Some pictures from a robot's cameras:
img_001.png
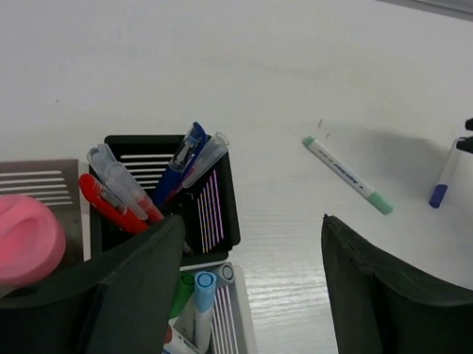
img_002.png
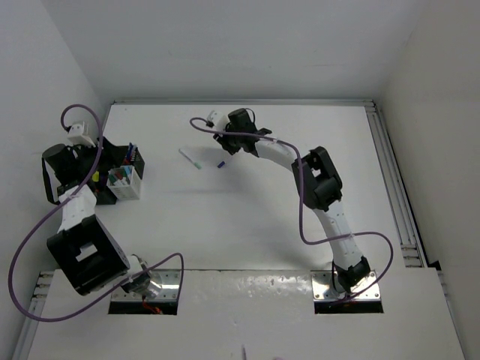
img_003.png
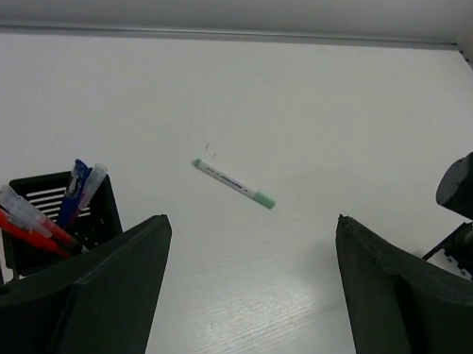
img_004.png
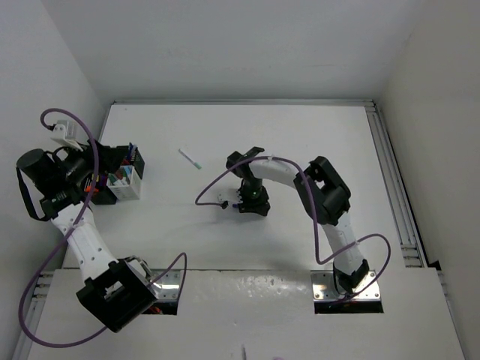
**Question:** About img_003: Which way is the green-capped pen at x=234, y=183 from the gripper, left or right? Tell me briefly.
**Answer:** Left, I think.

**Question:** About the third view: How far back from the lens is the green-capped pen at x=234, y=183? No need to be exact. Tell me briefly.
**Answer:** Roughly 50 centimetres from the viewpoint.

